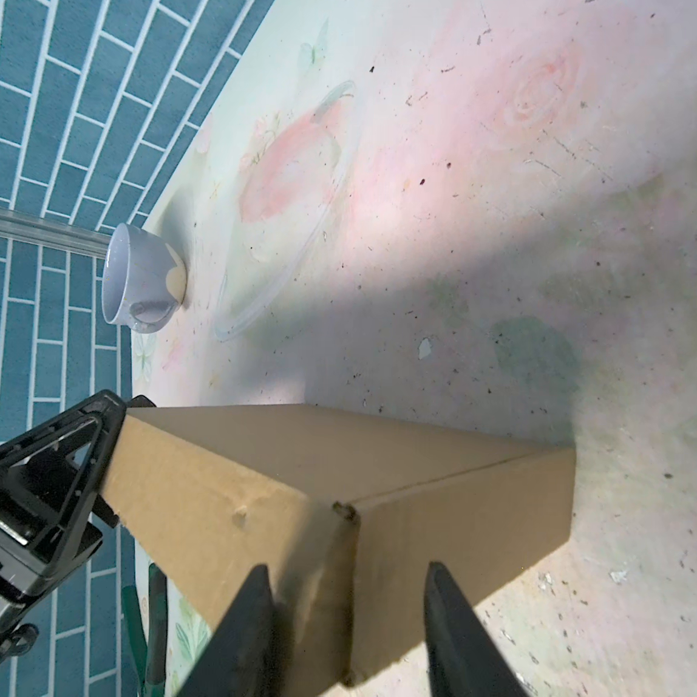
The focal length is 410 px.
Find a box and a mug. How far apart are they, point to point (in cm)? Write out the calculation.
Box: pixel (343, 498), depth ≈ 9.9 cm
Mug: pixel (146, 275), depth ≈ 49.2 cm
Offset in the image plane ≈ 26.4 cm
Depth offset = 49.2 - 9.9 = 39.3 cm
Distance = √(offset in the image plane² + depth offset²) = √(26.4² + 39.3²) = 47.3 cm
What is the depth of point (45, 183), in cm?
65.3
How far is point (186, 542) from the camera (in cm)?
13.7
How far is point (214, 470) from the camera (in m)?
0.137
